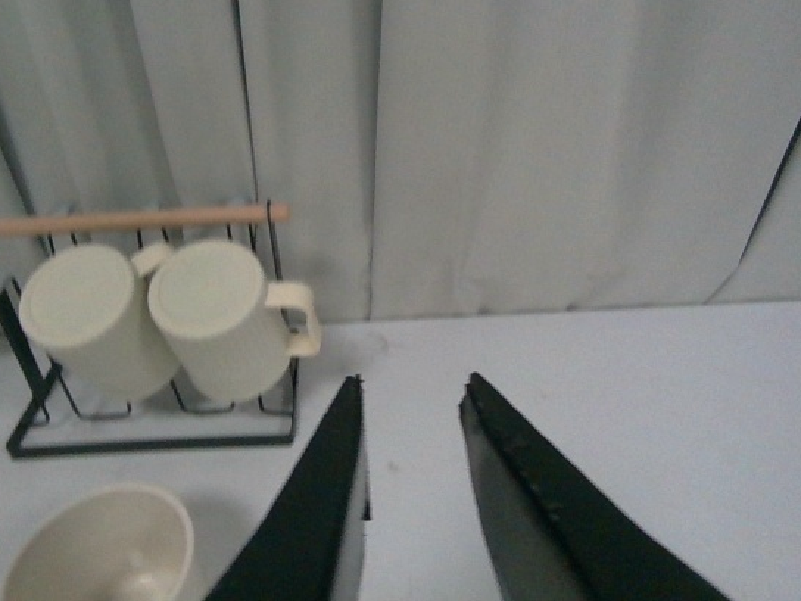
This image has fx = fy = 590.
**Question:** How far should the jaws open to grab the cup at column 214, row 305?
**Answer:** Looks like 81 millimeters.

